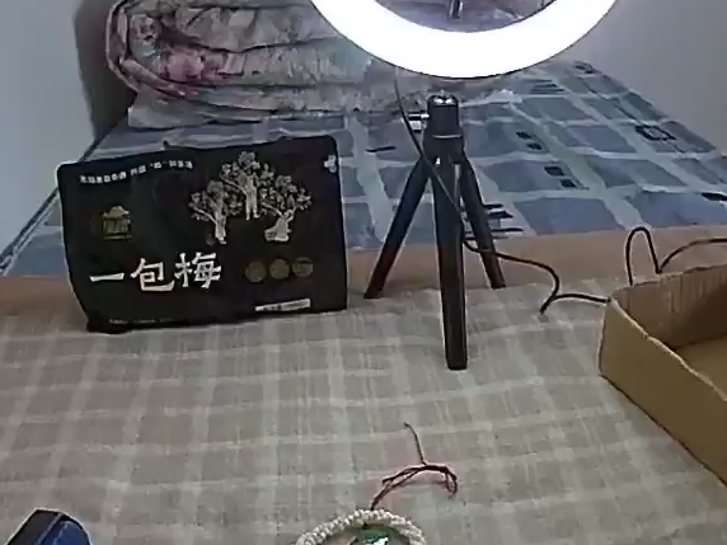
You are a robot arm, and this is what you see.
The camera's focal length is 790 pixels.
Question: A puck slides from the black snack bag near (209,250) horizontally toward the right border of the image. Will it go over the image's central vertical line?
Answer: Yes

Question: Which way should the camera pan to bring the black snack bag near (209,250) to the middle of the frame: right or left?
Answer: Left

